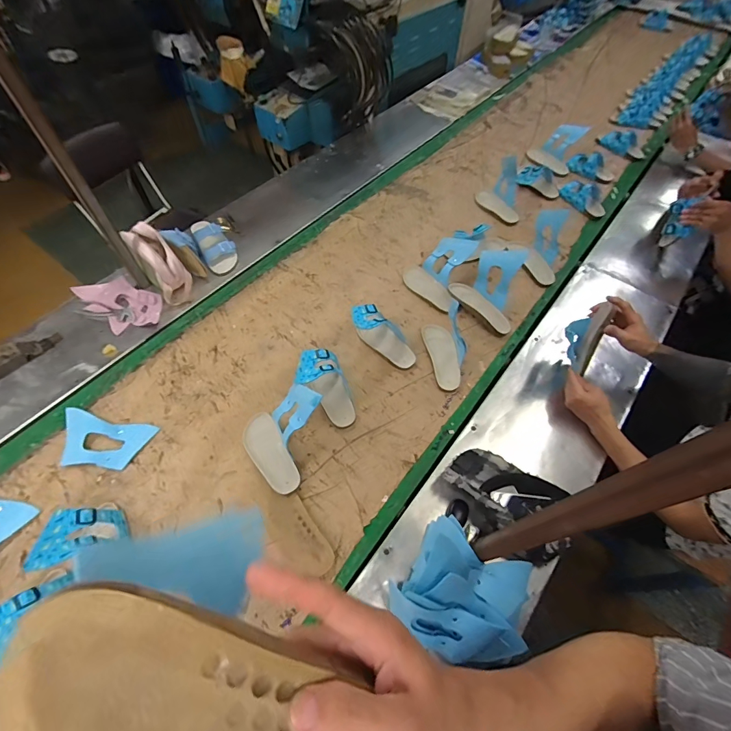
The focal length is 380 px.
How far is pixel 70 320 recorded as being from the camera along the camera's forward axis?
106.0 centimetres

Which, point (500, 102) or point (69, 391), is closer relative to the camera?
point (69, 391)

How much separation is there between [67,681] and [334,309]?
0.97 m

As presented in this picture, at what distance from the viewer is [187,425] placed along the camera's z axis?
0.89 m

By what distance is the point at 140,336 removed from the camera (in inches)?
41.11

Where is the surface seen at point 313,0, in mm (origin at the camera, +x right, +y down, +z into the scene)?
(-187, -1309, 1351)

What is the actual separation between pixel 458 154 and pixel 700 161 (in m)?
1.04

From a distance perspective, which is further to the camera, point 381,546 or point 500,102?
point 500,102

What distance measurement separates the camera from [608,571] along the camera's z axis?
4.660ft

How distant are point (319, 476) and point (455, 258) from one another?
2.446ft

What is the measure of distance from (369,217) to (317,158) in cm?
44.7

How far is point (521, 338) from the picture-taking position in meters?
1.09

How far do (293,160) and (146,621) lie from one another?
7.426ft

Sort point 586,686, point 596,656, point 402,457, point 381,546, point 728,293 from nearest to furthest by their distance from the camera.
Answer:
point 586,686 → point 596,656 → point 381,546 → point 402,457 → point 728,293

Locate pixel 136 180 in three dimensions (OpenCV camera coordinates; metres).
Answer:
(-1.349, -1.089, 2.216)

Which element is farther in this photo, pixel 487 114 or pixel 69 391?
pixel 487 114

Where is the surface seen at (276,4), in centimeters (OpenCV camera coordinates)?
(-32.8, -132.6, 138.3)

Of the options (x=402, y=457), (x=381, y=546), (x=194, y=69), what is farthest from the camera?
(x=194, y=69)

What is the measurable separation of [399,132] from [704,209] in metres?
1.21

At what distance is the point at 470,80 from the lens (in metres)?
1.99

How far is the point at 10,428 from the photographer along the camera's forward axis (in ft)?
2.92

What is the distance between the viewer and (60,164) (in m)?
0.83

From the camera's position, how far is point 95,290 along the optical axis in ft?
3.59
